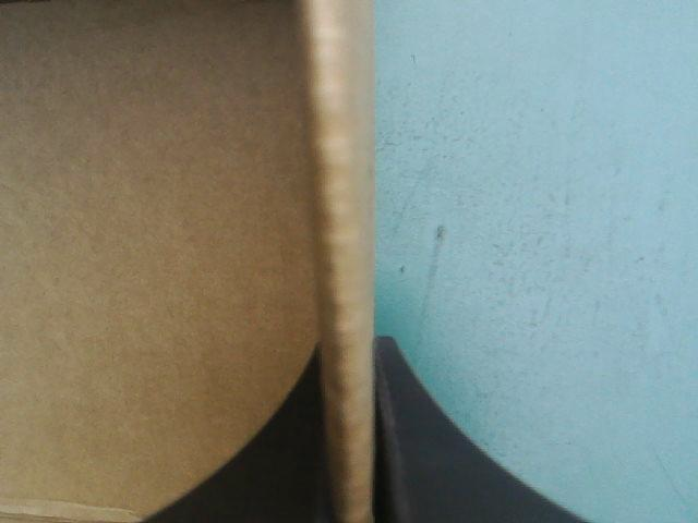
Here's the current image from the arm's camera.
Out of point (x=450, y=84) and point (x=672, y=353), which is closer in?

Point (x=672, y=353).

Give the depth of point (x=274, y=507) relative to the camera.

About 6.1 centimetres.

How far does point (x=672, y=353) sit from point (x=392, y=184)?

About 21.3 centimetres.

